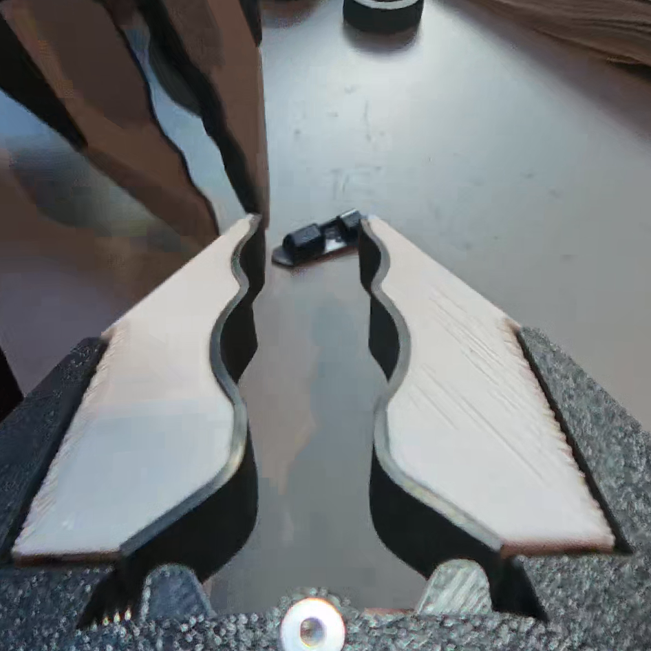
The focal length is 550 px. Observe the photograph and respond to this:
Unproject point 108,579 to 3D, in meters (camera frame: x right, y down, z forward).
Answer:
(-0.024, 0.027, 0.062)

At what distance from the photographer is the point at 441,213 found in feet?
0.736

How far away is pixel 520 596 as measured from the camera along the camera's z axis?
0.065m

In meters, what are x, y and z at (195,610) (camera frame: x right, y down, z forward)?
(-0.013, 0.029, 0.059)

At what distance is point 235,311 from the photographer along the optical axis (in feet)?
0.331

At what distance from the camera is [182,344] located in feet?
0.305

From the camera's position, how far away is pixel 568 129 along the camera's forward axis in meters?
0.248

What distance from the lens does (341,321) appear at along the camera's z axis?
0.201m

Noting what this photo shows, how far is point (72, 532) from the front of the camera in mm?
66

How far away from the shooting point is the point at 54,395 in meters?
0.083

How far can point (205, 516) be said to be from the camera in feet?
0.229

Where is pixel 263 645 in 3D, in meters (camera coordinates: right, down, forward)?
(-0.006, 0.029, 0.053)
